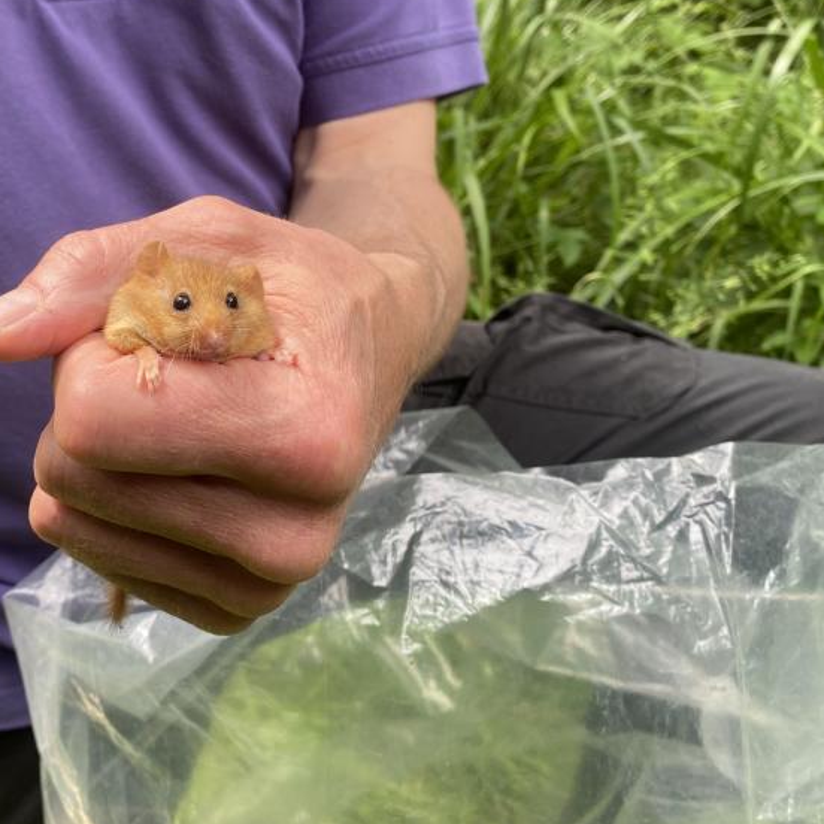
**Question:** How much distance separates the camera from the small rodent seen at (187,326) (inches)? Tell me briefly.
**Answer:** The small rodent seen at (187,326) sits about 17.3 in away.

